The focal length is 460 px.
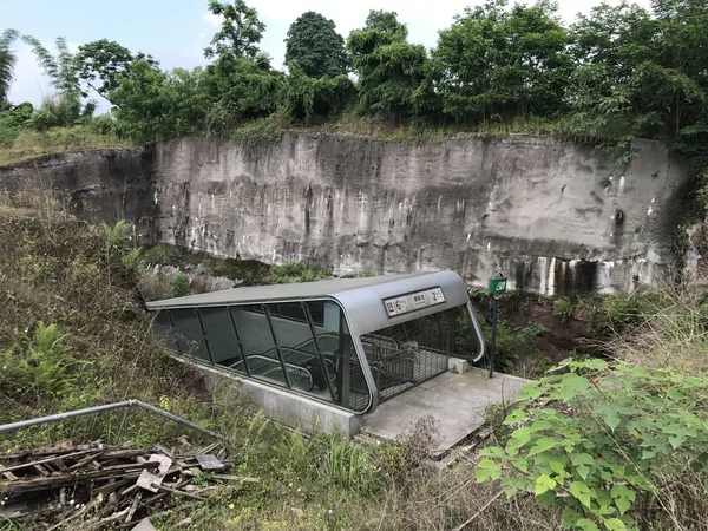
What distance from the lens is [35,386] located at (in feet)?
16.8

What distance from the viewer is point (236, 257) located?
50.9 ft

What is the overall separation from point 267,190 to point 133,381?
948 centimetres

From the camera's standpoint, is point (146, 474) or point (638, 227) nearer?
point (146, 474)

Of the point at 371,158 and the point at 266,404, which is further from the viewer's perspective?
the point at 371,158

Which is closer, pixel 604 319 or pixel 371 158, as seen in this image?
pixel 604 319

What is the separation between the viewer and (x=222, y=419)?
5.94m

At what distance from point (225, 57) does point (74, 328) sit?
1306 centimetres

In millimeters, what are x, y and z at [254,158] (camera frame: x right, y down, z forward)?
(-3222, -3450, 14898)

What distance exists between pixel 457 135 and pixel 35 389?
31.1 ft

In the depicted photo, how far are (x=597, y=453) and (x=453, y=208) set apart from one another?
8557 millimetres

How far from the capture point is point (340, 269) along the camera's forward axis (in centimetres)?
1304

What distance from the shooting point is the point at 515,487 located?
2.59 m

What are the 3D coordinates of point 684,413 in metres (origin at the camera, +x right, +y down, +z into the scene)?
(1.92, 0.86, 2.67)

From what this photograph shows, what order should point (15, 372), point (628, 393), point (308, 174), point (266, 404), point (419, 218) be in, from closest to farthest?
point (628, 393), point (15, 372), point (266, 404), point (419, 218), point (308, 174)

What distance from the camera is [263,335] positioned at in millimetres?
7520

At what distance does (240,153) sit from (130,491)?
12.7 metres

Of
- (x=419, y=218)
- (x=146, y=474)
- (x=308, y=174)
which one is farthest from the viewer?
(x=308, y=174)

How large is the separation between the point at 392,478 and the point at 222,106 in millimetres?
14544

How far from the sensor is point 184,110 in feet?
53.9

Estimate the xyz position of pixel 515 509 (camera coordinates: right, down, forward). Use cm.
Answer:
(113, 170, 322)

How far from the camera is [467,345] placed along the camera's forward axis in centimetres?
859

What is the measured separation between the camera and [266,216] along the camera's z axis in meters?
14.6
